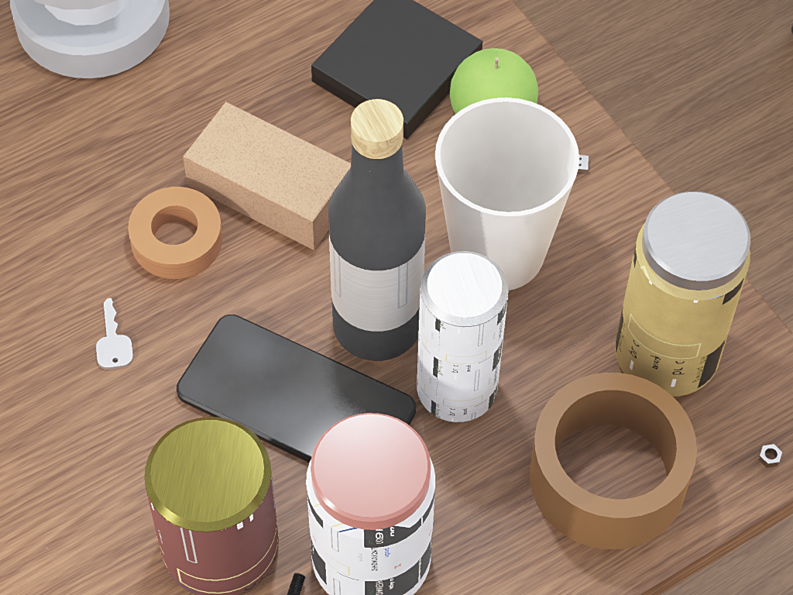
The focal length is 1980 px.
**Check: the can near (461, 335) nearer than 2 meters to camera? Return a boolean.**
true

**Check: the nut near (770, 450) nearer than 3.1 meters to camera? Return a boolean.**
true

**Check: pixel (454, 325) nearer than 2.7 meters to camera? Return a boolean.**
true

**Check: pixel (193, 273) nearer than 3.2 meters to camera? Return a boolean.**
true

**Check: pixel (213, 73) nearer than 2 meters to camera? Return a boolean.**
true

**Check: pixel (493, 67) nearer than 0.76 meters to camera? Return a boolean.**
false

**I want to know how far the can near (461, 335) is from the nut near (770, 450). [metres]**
Estimated: 0.24 meters.

